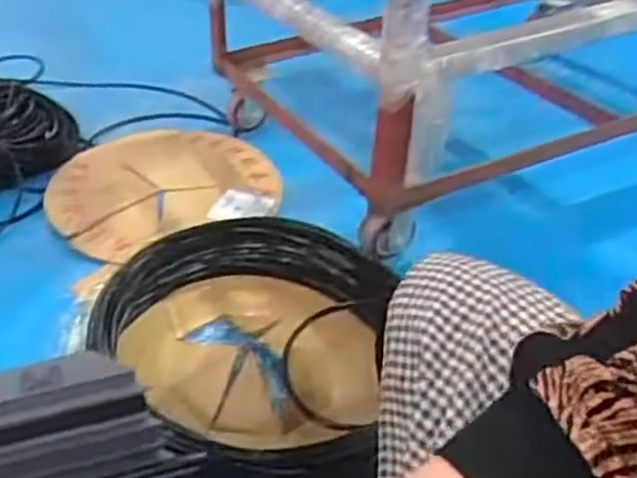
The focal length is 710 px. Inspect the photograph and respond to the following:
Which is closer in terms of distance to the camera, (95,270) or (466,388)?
(466,388)

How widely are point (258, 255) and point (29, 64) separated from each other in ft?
3.65

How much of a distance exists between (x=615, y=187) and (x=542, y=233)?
0.24 m

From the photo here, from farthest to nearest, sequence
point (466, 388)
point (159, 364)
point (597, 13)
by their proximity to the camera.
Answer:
point (597, 13) > point (159, 364) > point (466, 388)

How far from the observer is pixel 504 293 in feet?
1.94

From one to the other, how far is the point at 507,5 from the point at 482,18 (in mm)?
86

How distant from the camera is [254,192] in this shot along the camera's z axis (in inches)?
55.86

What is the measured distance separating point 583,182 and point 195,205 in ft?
2.53

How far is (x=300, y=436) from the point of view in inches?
37.12

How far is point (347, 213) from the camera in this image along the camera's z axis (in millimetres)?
1350

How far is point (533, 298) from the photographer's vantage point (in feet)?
1.93

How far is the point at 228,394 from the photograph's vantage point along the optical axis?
1007mm

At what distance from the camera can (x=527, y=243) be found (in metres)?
1.36

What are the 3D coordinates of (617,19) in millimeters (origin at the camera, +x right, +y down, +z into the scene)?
(440, -336, 1173)

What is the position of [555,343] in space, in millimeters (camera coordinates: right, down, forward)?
(118, 53, 407)

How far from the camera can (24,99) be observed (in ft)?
4.91

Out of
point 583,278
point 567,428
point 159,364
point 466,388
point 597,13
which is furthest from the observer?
point 583,278

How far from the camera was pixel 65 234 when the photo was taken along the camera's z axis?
1279 millimetres

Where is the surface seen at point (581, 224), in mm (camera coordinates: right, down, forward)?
(453, -30, 1392)

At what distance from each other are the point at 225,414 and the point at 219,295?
23.6cm

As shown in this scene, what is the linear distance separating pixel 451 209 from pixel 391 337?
2.541 feet

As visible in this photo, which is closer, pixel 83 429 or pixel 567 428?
pixel 567 428

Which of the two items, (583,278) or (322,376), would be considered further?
(583,278)
